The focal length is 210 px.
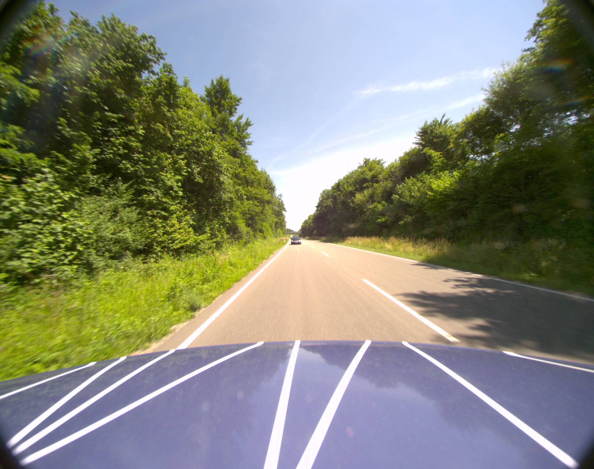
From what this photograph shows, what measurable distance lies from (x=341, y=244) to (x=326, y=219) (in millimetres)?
47861

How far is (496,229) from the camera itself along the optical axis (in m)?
11.9

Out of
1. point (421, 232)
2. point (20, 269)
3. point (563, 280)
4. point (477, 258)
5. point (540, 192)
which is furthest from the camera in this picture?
point (421, 232)

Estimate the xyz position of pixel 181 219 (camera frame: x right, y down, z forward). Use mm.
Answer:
(-6334, -915, 11319)

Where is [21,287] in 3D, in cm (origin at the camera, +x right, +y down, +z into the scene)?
(-630, 114, 475)

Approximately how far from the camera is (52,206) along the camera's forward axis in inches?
211

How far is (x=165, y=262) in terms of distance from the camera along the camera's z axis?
857cm

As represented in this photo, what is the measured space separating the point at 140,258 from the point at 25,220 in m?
3.72

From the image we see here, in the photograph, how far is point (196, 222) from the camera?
13.5 meters

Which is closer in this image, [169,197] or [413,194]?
[169,197]

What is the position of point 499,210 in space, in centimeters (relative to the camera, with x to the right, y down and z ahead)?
(1258, -165, 1301)

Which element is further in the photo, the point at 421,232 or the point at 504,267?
the point at 421,232

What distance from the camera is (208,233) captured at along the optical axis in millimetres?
14542

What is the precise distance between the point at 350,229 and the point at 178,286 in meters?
37.0

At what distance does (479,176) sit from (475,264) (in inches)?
326

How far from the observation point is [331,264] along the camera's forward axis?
11.2 m

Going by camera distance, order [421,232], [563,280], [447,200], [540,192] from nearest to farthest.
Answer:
[563,280]
[540,192]
[447,200]
[421,232]

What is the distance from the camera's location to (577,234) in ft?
27.9

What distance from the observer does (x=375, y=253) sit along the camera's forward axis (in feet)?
54.3

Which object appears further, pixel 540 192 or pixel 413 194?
pixel 413 194

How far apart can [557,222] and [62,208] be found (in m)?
19.2

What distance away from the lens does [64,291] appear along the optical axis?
5133 millimetres

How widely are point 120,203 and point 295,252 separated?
14534mm
